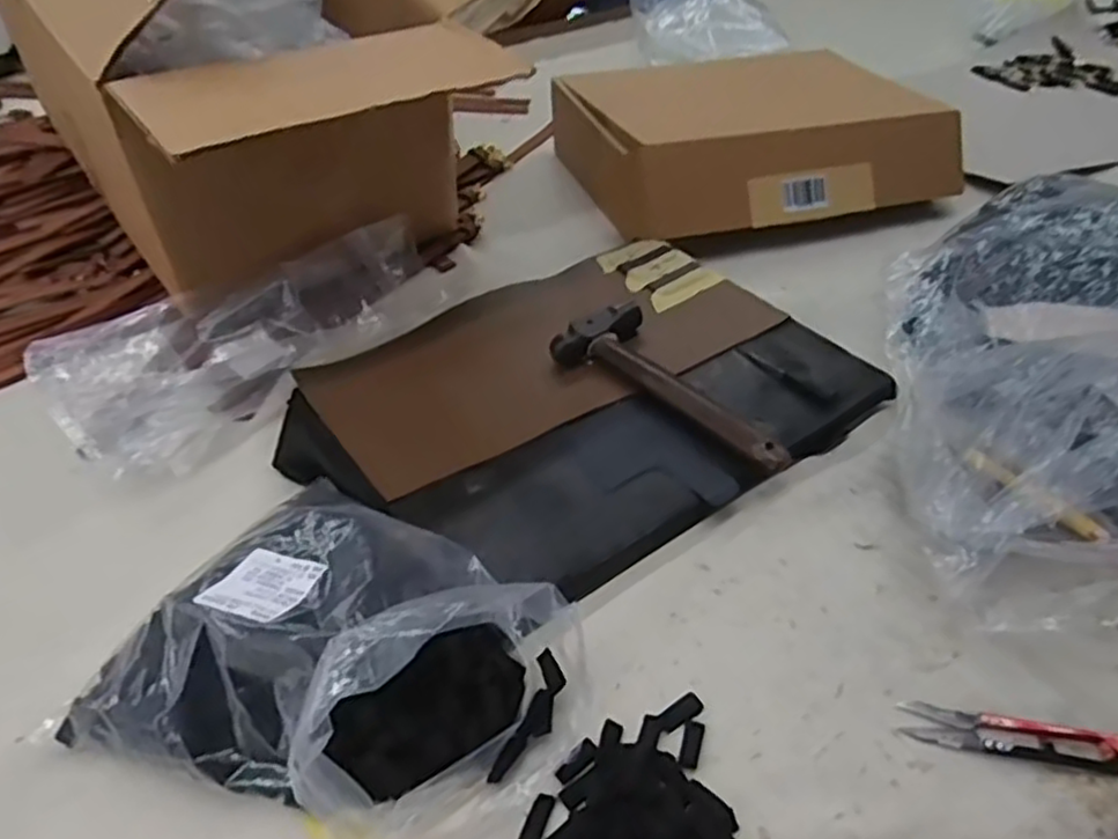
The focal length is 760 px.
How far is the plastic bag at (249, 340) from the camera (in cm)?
60.1
